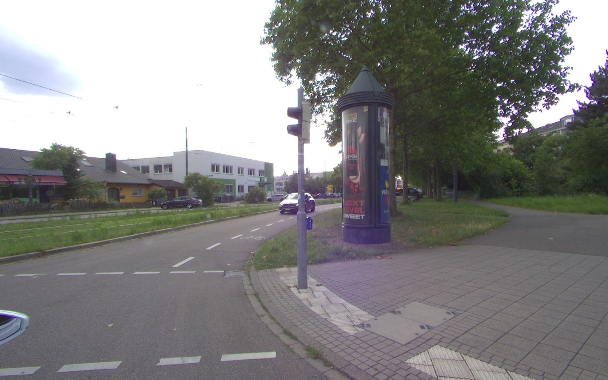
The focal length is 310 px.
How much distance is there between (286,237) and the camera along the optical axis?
992cm

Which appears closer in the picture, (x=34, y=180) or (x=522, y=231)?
(x=522, y=231)

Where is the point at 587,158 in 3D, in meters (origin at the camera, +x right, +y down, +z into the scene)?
(24.59, -3.15, 26.98)

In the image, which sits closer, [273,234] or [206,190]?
[273,234]

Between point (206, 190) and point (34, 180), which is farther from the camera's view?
point (206, 190)

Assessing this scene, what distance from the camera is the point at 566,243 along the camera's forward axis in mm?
9266

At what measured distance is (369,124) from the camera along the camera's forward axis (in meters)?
9.21

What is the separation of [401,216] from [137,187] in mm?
43811

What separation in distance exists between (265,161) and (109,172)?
128ft

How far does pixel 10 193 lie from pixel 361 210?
1476 inches

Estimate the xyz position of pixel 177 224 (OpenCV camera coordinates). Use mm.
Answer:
(-5447, 1201, 13382)

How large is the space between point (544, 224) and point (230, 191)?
57091mm

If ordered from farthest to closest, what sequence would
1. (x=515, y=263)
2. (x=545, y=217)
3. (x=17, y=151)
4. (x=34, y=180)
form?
(x=17, y=151) → (x=34, y=180) → (x=545, y=217) → (x=515, y=263)

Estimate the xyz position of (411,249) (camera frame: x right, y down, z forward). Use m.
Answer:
(3.11, 1.50, 9.03)

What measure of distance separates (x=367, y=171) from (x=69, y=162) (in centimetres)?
3716

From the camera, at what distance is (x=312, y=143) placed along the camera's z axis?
16.7ft

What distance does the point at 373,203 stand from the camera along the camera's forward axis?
916 centimetres

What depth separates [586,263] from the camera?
22.2 ft

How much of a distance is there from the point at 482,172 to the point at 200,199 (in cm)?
3743

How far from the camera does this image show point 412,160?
39.5m

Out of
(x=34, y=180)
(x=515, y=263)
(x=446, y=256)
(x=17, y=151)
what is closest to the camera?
(x=515, y=263)

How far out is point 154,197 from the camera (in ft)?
141

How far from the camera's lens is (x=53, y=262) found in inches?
272
